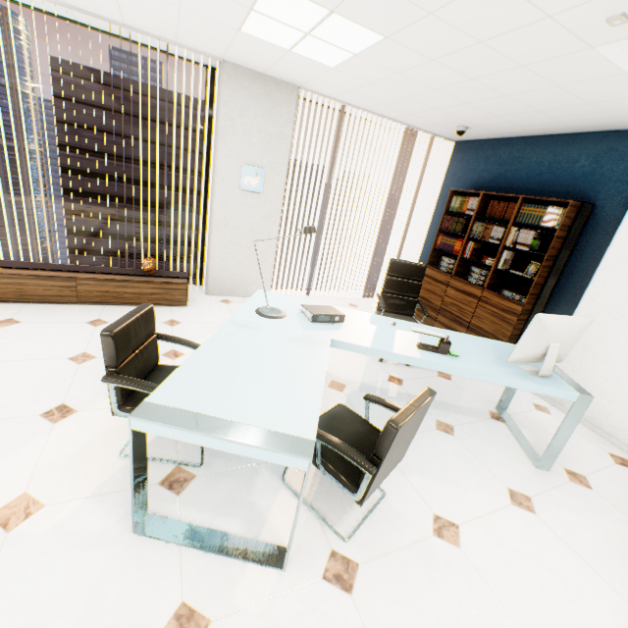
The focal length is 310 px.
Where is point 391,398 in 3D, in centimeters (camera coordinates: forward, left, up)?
(315, -77, -85)

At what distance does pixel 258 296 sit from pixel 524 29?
273 centimetres

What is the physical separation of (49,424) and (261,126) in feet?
13.1

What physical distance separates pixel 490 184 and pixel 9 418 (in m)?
6.09

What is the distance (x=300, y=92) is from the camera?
4.43 metres

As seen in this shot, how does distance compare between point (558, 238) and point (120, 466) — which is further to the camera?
point (558, 238)

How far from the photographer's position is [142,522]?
1646 mm

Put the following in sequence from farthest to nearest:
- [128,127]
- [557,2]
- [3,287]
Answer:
[128,127] > [3,287] > [557,2]

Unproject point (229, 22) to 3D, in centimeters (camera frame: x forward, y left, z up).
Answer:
(279, 75, 259)

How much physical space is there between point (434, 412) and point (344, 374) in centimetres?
96

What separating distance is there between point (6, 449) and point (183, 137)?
60023 mm

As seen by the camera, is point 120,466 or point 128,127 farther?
point 128,127

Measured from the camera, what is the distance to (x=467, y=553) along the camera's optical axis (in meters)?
1.83

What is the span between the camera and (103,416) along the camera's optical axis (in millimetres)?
2264

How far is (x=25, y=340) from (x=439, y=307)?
523 centimetres

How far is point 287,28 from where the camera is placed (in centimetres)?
271

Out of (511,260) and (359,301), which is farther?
(359,301)

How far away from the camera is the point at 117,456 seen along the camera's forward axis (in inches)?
78.2

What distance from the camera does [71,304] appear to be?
3730 millimetres

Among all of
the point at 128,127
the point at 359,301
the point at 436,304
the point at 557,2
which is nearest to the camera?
the point at 557,2

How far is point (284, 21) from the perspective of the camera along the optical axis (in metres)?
2.58

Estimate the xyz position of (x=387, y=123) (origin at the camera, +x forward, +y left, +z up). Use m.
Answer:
(5.13, -1.19, 3.12)

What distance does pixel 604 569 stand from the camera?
190 centimetres
